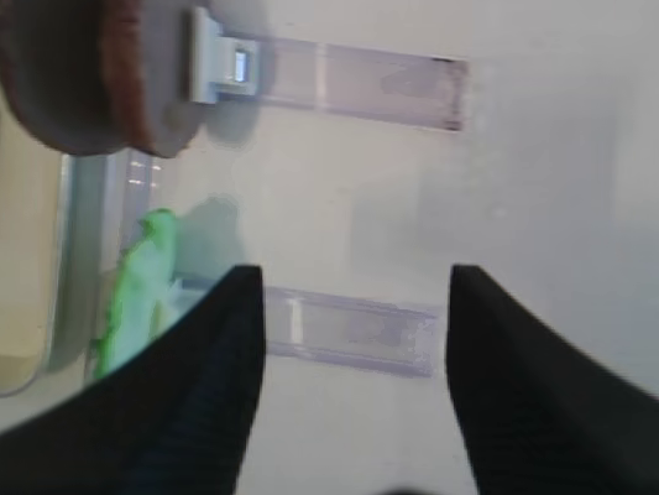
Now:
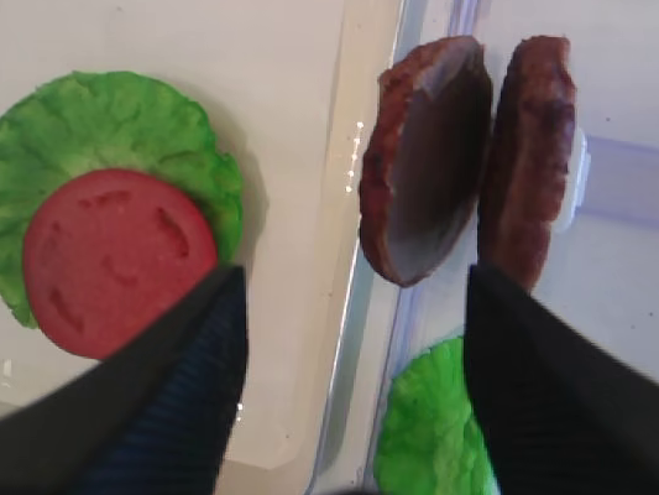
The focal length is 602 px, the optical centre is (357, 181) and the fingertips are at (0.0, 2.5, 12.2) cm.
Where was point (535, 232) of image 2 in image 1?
[126, 80]
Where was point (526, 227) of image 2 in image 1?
[118, 77]
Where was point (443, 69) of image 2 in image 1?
out of view
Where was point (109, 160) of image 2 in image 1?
out of view
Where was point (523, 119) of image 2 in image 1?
out of view
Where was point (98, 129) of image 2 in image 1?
out of view
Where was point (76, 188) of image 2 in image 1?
out of view
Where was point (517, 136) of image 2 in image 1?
out of view
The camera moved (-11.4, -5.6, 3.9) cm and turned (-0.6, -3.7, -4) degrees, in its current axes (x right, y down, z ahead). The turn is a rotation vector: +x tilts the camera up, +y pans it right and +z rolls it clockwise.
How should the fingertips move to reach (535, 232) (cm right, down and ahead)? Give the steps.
Same point in image 1: (126, 80)
Lens distortion: small
Without the rotation = (126, 80) rotated by (0.6, 3.7, 4) degrees = (177, 62)
Parallax in x = 177 − 535 = -358 px
Pixels from centre = 177 − 357 = -180 px
Depth = (focal length × move right − pixels from centre × move ahead) ÷ parallax = (602 × (-11.4) − (-180) × 3.9) ÷ (-358) = (-6862.8 − (-702)) ÷ (-358) = -6160.8 ÷ (-358) = 17.2 cm
Right of the camera = (x − centre x) × depth ÷ focal length = (535 − 357) × 17.2 ÷ 602 = 5.1 cm
Down from the camera = (y − centre y) × depth ÷ focal length = (232 − 181) × 17.2 ÷ 602 = 1.5 cm
From the fingertips = (right, down, depth) − fingertips = (5.1, 1.5, 17.2) − (0.0, 2.5, 12.2) = (5.1, -1.0, 5.0) cm
Between the fingers? no
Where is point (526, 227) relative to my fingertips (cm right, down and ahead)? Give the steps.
Same point in image 1: (118, 77)
Lens distortion: small
Without the rotation = (118, 77) rotated by (0.6, 3.7, 4) degrees = (169, 58)
Parallax in x = 169 − 526 = -357 px
Pixels from centre = 169 − 357 = -188 px
Depth = (focal length × move right − pixels from centre × move ahead) ÷ parallax = (602 × (-11.4) − (-188) × 3.9) ÷ (-357) = (-6862.8 − (-733.2)) ÷ (-357) = -6129.6 ÷ (-357) = 17.2 cm
Right of the camera = (x − centre x) × depth ÷ focal length = (526 − 357) × 17.2 ÷ 602 = 4.8 cm
Down from the camera = (y − centre y) × depth ÷ focal length = (227 − 181) × 17.2 ÷ 602 = 1.3 cm
From the fingertips = (right, down, depth) − fingertips = (4.8, 1.3, 17.2) − (0.0, 2.5, 12.2) = (4.8, -1.2, 5.0) cm
Between the fingers? no
